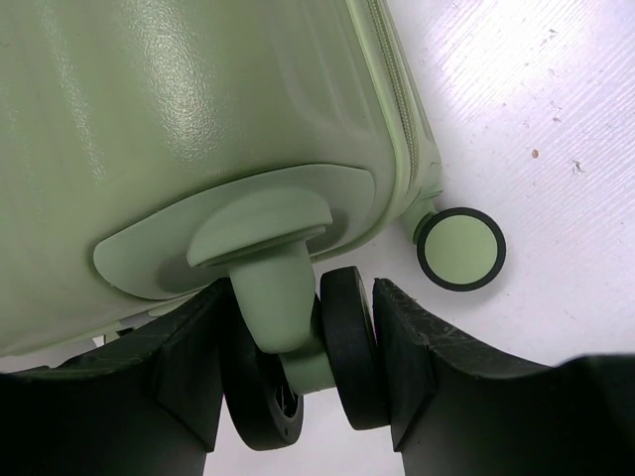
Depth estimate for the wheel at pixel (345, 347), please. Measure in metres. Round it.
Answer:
Roughly 0.12 metres
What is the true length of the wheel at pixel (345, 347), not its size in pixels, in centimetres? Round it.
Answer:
Roughly 5 centimetres
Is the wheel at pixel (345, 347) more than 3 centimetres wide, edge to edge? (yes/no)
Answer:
No
